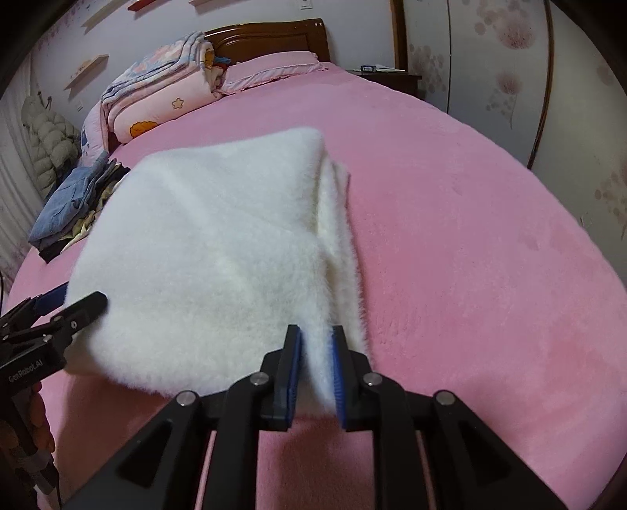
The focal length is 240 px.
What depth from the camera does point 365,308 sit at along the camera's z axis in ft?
0.50

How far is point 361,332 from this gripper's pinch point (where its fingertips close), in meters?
0.03

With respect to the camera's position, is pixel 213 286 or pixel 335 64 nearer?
pixel 213 286

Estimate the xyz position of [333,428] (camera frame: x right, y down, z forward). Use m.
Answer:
(0.011, 0.086, 0.109)

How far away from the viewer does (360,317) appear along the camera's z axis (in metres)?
0.14

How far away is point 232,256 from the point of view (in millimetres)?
147

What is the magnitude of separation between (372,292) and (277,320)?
0.07m

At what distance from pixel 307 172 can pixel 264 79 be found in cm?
129.4

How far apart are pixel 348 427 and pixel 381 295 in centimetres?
10.3

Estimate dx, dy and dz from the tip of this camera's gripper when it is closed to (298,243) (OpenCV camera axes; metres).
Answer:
(-0.011, -0.053, 0.019)

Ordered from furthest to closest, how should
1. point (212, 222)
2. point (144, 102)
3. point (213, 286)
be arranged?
point (144, 102), point (212, 222), point (213, 286)

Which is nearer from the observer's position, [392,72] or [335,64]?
[392,72]

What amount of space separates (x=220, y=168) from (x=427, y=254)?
0.678ft

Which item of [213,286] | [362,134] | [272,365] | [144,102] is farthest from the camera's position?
[144,102]

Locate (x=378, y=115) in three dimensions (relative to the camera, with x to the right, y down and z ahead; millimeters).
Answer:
(131, -315, 403)

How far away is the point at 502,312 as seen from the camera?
13.0cm

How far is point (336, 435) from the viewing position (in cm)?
10.7

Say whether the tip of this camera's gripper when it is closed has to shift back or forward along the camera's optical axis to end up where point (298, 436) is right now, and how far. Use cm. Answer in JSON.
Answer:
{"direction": "back", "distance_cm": 2.1}

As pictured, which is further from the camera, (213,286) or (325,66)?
(325,66)

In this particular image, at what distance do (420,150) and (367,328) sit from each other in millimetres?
278

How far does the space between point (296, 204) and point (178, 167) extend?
0.16 m

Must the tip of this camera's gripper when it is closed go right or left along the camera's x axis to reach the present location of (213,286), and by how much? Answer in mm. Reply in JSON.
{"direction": "left", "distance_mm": 63}

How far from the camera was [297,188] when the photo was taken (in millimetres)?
184

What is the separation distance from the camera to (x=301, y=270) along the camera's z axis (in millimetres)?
137

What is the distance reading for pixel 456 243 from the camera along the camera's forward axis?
0.17m

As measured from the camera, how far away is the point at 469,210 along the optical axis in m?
0.20

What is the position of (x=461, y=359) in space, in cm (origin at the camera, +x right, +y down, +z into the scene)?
(9.0, 5.5, 11.9)
